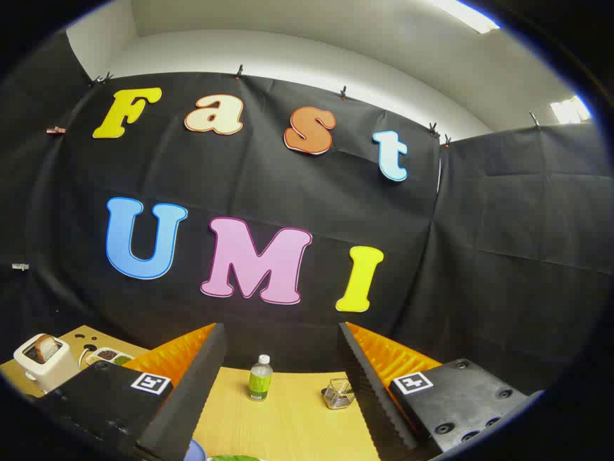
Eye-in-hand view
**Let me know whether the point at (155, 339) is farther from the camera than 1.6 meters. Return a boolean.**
False

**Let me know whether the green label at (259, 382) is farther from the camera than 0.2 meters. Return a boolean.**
True

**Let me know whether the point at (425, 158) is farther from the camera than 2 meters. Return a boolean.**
False

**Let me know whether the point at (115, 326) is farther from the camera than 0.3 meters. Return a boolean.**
True

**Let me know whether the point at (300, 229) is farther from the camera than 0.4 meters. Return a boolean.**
True

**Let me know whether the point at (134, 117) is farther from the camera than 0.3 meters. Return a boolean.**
True

